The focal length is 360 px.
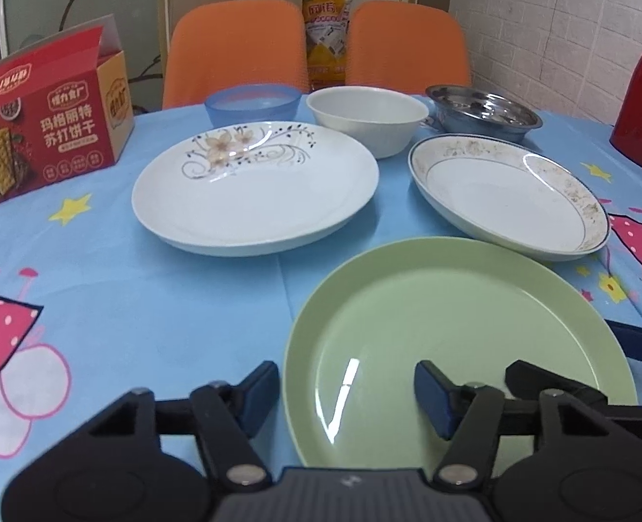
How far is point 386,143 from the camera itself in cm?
29.5

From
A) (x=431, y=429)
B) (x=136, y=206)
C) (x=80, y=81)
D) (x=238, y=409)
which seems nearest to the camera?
(x=238, y=409)

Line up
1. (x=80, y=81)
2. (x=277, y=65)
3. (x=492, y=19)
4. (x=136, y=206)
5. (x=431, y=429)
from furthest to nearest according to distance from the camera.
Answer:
1. (x=492, y=19)
2. (x=277, y=65)
3. (x=80, y=81)
4. (x=136, y=206)
5. (x=431, y=429)

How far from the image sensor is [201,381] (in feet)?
0.513

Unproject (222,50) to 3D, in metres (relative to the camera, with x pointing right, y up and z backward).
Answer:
(-0.246, 0.506, -0.743)

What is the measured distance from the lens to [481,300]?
19.1 centimetres

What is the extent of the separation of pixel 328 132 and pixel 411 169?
0.089 m

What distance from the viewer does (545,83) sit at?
2.401 feet

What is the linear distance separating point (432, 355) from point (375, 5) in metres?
0.940

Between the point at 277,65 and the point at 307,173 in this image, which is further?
the point at 277,65

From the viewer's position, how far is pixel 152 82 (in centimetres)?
118.7

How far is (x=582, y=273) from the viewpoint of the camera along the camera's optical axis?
214 millimetres

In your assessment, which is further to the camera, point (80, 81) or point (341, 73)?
point (341, 73)

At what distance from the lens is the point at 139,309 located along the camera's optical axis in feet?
0.614

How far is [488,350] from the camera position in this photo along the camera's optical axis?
0.547 feet

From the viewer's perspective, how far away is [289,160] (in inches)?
11.94

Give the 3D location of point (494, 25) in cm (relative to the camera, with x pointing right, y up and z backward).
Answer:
(52.3, 76.0, -86.7)

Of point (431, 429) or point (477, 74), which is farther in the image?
point (477, 74)

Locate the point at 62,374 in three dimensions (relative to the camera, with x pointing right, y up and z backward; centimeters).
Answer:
(-14.2, -5.8, -15.2)

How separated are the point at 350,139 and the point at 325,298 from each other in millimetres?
160

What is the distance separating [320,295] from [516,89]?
1022 millimetres

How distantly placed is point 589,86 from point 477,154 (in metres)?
0.620

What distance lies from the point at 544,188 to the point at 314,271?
23.4 cm
